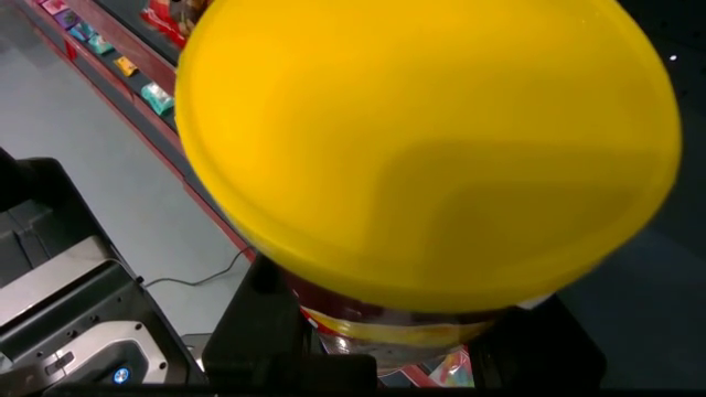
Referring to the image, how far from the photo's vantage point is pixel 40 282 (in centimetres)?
45.0

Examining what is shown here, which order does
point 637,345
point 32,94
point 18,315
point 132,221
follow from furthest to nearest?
point 32,94, point 132,221, point 18,315, point 637,345

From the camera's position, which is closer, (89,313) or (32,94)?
(89,313)

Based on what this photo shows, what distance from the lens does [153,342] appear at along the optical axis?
16.99 inches

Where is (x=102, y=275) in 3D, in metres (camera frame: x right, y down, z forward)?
(-0.321, 0.095, 0.464)

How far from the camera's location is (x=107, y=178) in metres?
1.475

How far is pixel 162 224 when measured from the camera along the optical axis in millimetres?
1364

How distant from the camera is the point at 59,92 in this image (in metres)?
1.726

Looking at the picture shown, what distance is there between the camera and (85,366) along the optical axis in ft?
1.394

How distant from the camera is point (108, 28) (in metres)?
0.535

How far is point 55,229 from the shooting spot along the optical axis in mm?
509

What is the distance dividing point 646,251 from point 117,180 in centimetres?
168.0

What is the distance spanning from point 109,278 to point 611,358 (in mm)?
534

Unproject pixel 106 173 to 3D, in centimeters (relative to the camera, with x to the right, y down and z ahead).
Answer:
(-101.2, -11.1, 148.8)

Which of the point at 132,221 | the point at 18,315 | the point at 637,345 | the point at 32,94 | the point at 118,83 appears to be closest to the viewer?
the point at 637,345

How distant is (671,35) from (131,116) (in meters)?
1.784

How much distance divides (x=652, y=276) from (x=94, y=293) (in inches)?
22.79

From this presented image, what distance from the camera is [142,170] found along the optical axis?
148.3cm

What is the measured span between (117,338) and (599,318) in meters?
0.497

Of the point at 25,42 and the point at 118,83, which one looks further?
the point at 25,42

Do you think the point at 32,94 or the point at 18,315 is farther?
the point at 32,94

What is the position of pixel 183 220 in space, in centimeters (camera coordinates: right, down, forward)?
(-63.5, 7.4, 136.6)

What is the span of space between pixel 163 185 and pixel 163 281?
1.302 feet
